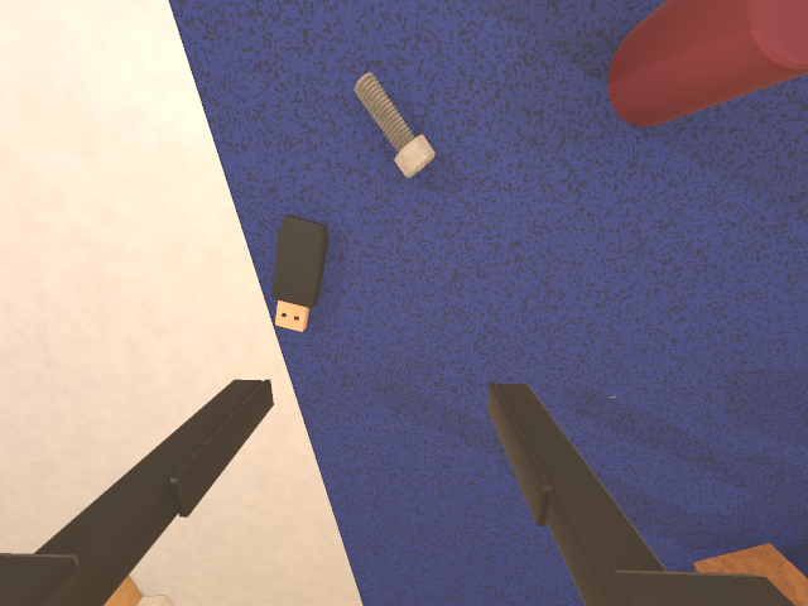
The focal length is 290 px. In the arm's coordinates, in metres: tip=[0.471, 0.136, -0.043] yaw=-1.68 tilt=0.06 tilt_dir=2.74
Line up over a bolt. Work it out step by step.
Bolt: pixel (394, 126)
Spot straight below the gripper: (388, 349)
Error right in the image ≈ 0.004 m
Error up in the image ≈ 0.085 m
Image right, in the arm's axes = (cos(yaw), sin(yaw)) = (cos(-1.68), sin(-1.68)) = (-0.109, -0.994)
Image up, in the arm's axes = (-sin(yaw), cos(yaw)) = (0.994, -0.109)
Move = error right · image right + error up · image up = 0.004 · (-0.109, -0.994) + 0.085 · (0.994, -0.109) = (0.084, -0.013) m
Goal = tip + move = (0.471, 0.136) + (0.084, -0.013) = (0.555, 0.123) m
Distance to move = √(0.084² + (-0.013)²) = 0.085 m
Lined up before the move (within 0.02 m)? 0.085 ≥ 0.02, so no
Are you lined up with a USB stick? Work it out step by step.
USB stick: pixel (298, 270)
Spot straight below the gripper: (388, 349)
Error right in the image ≈ -0.034 m
Error up in the image ≈ 0.036 m
Image right, in the arm's axes = (cos(yaw), sin(yaw)) = (cos(-1.68), sin(-1.68)) = (-0.109, -0.994)
Image up, in the arm's axes = (-sin(yaw), cos(yaw)) = (0.994, -0.109)
Move = error right · image right + error up · image up = -0.034 · (-0.109, -0.994) + 0.036 · (0.994, -0.109) = (0.039, 0.030) m
Goal = tip + move = (0.471, 0.136) + (0.039, 0.030) = (0.510, 0.166) m
Distance to move = √(0.039² + 0.030²) = 0.049 m
Lined up (within 0.02 m)? 0.049 ≥ 0.02, so no
